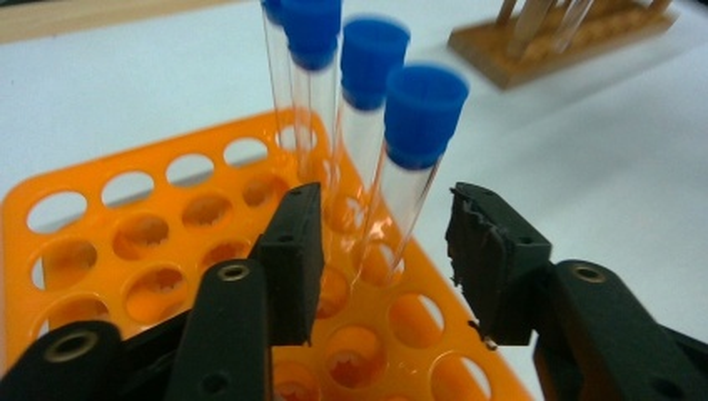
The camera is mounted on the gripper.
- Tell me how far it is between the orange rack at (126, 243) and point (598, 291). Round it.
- Roughly 5 inches
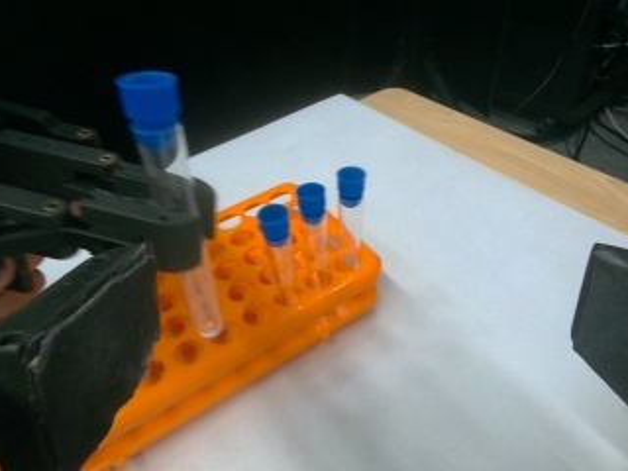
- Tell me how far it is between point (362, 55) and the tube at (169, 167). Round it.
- Roughly 58 inches
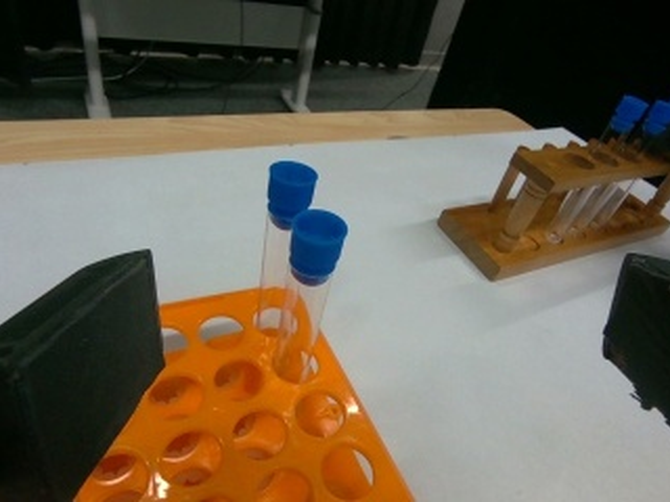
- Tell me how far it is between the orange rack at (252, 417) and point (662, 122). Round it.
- Roughly 13 inches
